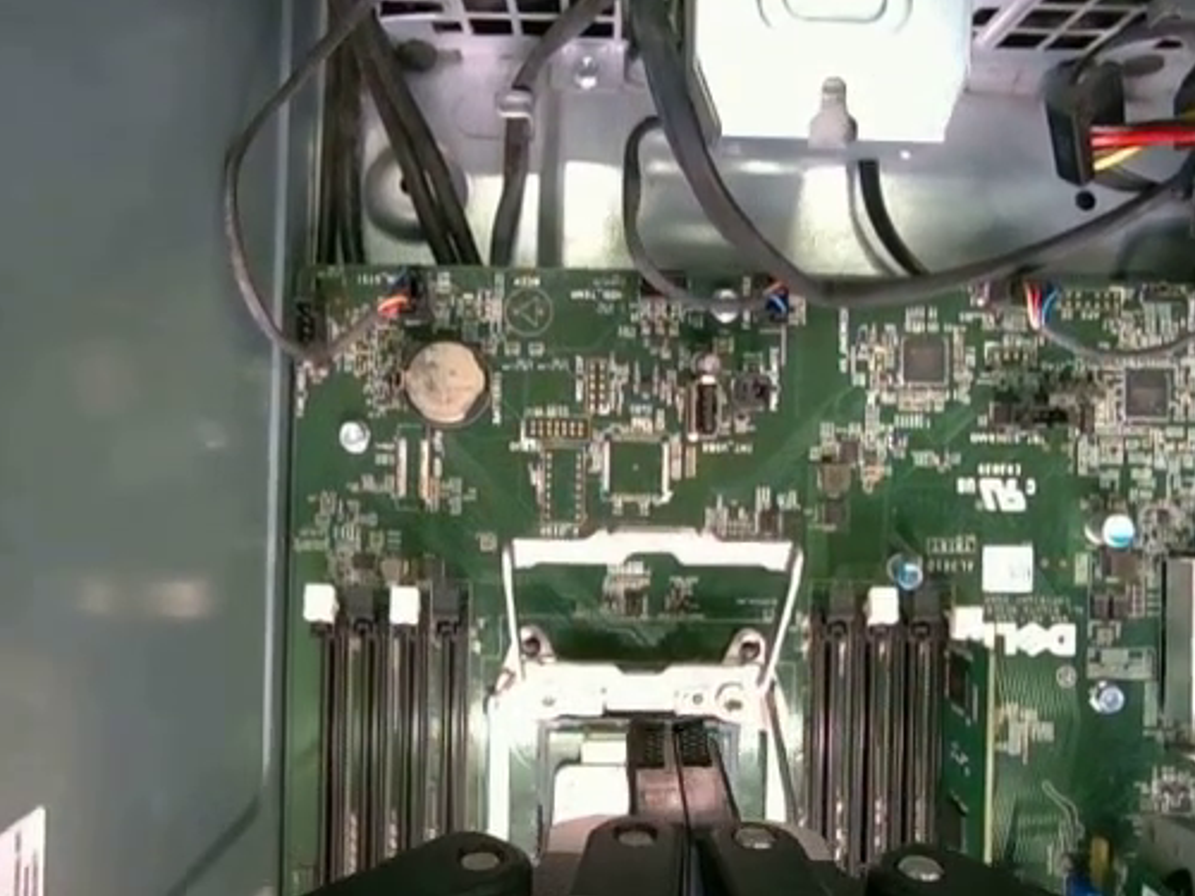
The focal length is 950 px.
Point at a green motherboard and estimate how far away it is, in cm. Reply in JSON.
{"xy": [954, 510], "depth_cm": 24.7}
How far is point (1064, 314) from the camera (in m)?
0.248
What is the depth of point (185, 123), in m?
0.188
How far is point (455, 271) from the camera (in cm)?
24.8
